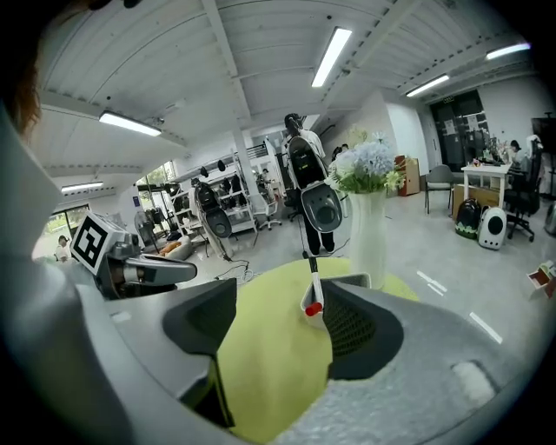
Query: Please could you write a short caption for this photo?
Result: A gripper reaches over a round table with a vase of flowers in a bright robotics workspace.
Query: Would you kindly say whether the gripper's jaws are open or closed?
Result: The gripper's jaws are open, with a gap between them.
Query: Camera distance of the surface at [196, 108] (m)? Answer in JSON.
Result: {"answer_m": 1.84}
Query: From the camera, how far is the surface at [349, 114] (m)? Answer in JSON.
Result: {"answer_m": 3.23}
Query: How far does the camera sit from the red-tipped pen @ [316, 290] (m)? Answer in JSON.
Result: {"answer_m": 0.25}
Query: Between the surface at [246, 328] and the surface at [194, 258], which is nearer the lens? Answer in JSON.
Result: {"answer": "surface at [246, 328]"}
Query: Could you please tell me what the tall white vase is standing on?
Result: The yellow-green tabletop
